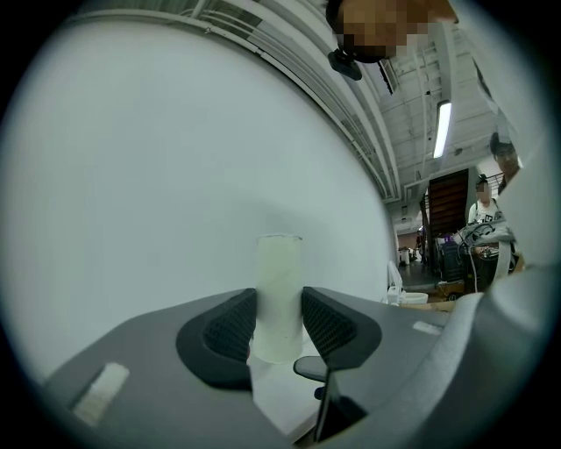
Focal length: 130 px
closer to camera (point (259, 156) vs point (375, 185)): Point (259, 156).
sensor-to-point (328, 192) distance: 75.1 centimeters.
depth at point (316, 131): 85.1 centimeters.
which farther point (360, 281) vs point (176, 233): Point (360, 281).
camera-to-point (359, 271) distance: 87.8 centimeters.
